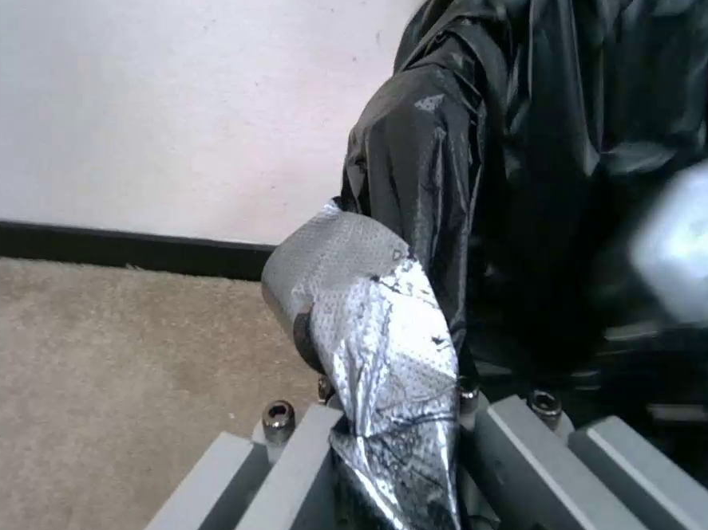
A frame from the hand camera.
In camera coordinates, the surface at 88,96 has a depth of 46.6 cm.
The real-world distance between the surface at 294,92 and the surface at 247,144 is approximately 8.4 cm.
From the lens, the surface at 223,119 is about 47.8 cm away.
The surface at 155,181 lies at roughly 52.4 cm from the camera.
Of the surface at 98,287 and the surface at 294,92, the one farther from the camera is the surface at 98,287.
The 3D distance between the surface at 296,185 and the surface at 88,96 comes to 25.7 cm.
